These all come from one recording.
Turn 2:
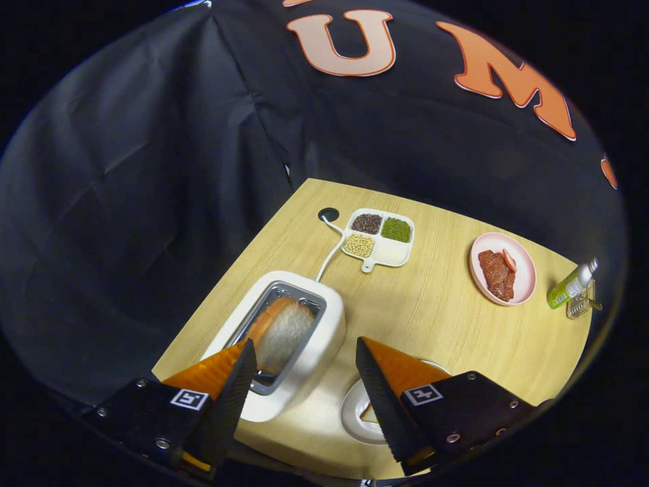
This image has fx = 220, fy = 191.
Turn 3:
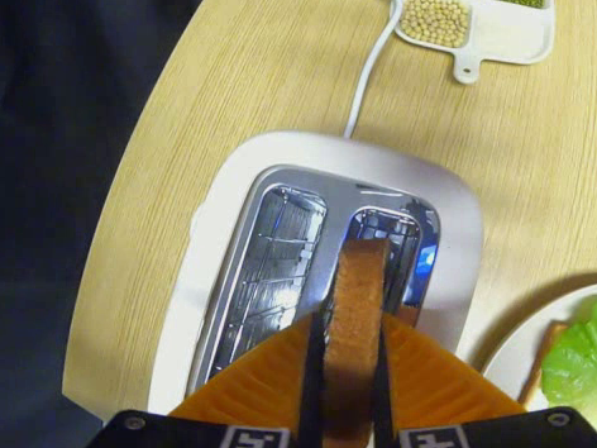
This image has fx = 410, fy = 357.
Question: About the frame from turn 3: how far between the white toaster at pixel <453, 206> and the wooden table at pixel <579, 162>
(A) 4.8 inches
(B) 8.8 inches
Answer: (B)

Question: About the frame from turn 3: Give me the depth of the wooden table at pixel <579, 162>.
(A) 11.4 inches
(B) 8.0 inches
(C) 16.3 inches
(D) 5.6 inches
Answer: (A)

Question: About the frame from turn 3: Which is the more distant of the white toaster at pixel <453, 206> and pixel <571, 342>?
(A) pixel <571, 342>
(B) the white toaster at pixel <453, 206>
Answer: (A)

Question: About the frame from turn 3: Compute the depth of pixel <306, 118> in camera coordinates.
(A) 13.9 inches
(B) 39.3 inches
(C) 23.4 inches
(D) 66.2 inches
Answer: (A)

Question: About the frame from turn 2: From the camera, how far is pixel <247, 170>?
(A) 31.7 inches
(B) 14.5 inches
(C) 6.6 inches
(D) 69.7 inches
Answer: (A)

